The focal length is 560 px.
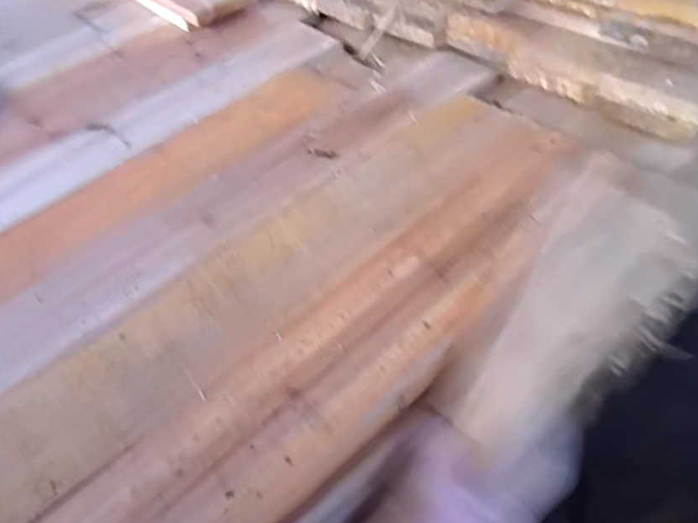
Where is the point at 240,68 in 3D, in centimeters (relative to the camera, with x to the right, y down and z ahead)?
(-11.5, -20.1, 59.0)

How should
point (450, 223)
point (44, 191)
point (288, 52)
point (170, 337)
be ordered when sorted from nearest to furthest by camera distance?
point (170, 337)
point (450, 223)
point (44, 191)
point (288, 52)

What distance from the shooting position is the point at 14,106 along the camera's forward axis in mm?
557

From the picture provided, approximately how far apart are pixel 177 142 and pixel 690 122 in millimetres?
411

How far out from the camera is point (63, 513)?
0.288 m

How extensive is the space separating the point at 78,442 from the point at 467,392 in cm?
23.7

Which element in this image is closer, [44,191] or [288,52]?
[44,191]

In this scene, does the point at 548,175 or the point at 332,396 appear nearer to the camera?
the point at 332,396

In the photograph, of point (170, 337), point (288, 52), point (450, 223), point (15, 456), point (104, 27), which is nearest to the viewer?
point (15, 456)

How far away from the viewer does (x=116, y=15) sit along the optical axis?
702mm

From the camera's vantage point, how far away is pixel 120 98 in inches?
22.44

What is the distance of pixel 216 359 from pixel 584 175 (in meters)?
0.308

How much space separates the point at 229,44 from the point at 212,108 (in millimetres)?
116

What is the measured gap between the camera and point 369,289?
382mm

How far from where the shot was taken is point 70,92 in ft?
1.890

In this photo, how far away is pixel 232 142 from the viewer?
0.500 meters

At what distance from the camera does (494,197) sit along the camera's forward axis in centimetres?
43.4

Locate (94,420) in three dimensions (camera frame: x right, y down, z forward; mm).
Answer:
(-153, 96, 323)

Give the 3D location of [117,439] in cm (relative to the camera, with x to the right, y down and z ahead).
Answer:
(-13.5, 10.4, 31.3)

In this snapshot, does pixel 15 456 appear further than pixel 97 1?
No

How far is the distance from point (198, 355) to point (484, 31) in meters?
0.389

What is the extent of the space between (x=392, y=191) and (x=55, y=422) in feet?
0.944

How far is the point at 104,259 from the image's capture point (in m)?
0.408
